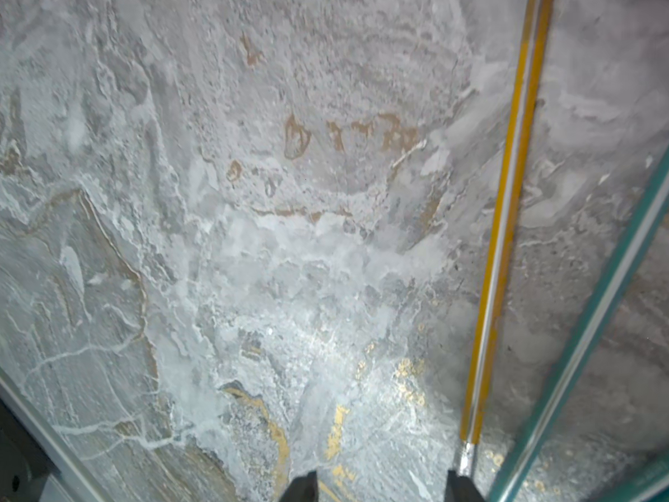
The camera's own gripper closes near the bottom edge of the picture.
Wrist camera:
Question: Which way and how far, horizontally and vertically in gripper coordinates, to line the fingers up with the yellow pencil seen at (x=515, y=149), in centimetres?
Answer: Right 4.4 centimetres and up 6.8 centimetres.

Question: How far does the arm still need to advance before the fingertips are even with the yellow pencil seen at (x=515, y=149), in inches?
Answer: 2.8 inches.

